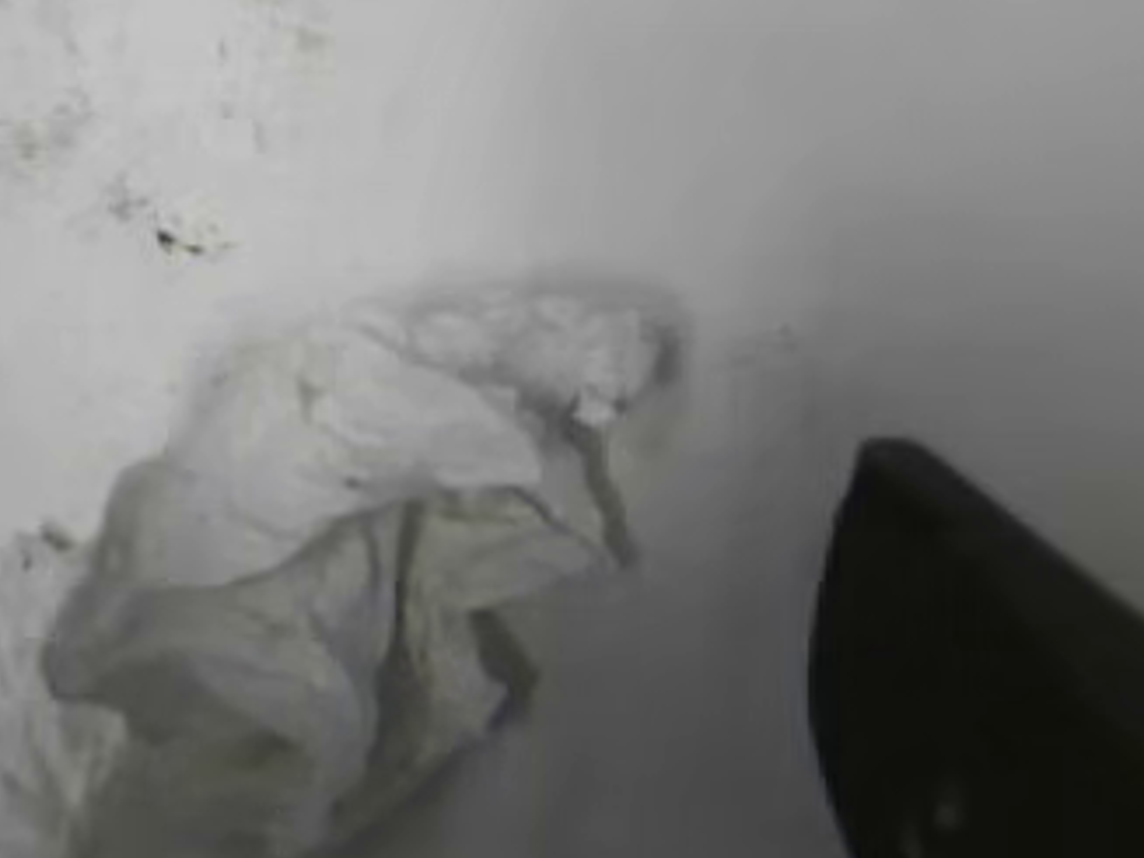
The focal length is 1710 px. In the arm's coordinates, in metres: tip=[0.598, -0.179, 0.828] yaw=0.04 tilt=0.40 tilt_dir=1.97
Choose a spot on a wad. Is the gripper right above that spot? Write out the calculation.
Wad: pixel (306, 600)
Spot straight below the gripper: (443, 477)
Error right in the picture ~ -0.013 m
Error up in the picture ~ -0.011 m
Picture right, in the arm's axes = (cos(yaw), sin(yaw)) = (cos(0.04), sin(0.04)) = (0.999, 0.040)
Picture up, in the arm's axes = (-sin(yaw), cos(yaw)) = (-0.040, 0.999)
Move = error right * picture right + error up * picture up = -0.013 * (0.999, 0.040) + (-0.011) * (-0.040, 0.999) = (-0.013, -0.012) m
Goal = tip + move = (0.598, -0.179) + (-0.013, -0.012) = (0.585, -0.191) m
Distance to move = sqrt((-0.013)**2 + (-0.012)**2) = 0.018 m
Lined up (within 0.02 m)? 0.018 < 0.02, so yes
